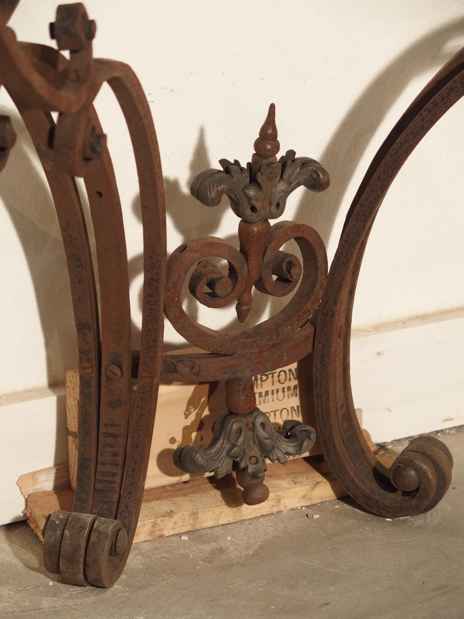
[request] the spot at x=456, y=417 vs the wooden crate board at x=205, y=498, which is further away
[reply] The spot at x=456, y=417.
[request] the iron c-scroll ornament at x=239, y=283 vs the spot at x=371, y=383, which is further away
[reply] The spot at x=371, y=383.
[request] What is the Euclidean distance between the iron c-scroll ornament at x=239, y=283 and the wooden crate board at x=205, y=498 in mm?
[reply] 247 mm.
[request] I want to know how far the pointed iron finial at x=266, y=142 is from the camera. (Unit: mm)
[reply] 945 mm.
